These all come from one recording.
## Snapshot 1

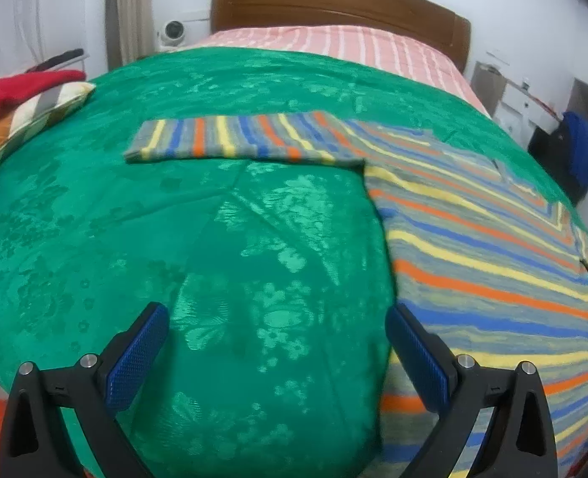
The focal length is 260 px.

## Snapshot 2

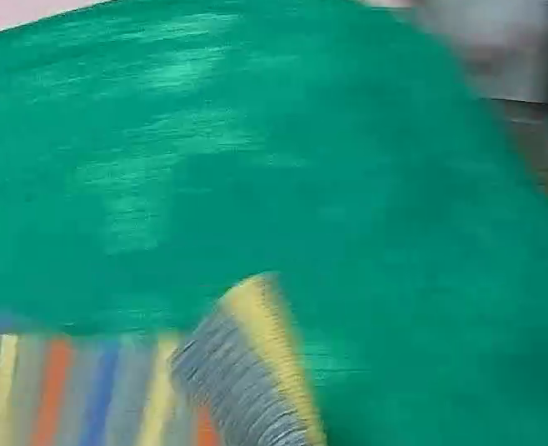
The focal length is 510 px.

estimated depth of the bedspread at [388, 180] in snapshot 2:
36cm.
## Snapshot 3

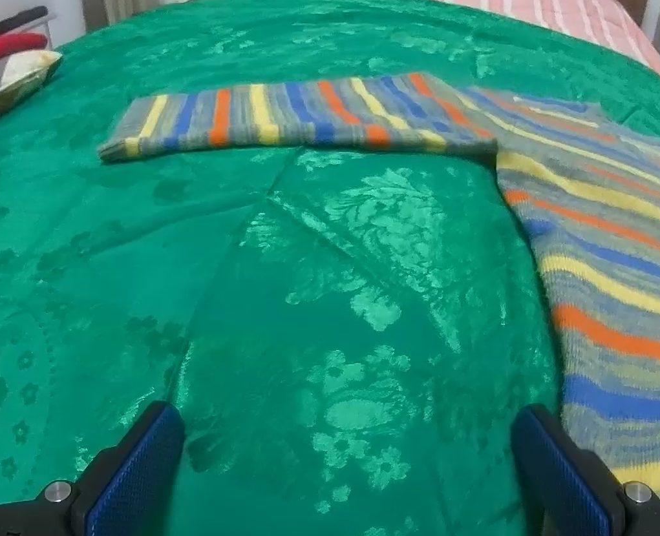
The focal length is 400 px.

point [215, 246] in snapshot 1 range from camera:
15cm.
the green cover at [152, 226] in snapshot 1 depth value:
15cm.
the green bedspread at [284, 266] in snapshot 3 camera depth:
14cm.
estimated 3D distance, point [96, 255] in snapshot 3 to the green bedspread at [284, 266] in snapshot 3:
8cm.
